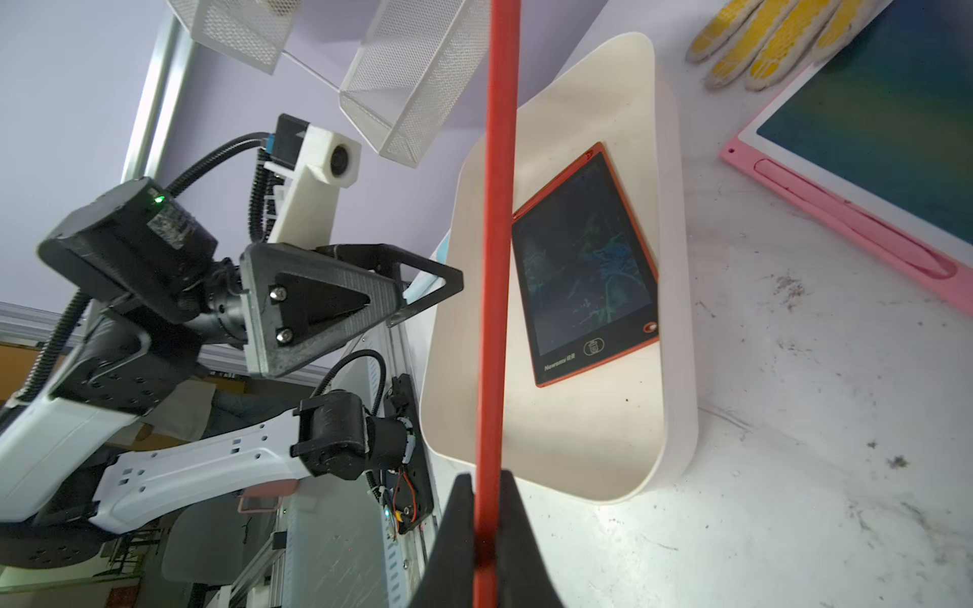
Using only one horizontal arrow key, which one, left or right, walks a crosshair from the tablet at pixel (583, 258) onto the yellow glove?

right

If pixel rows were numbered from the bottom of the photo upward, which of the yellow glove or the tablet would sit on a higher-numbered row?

the yellow glove

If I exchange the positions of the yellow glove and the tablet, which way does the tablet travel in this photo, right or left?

right

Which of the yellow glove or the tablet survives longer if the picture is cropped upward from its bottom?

the yellow glove

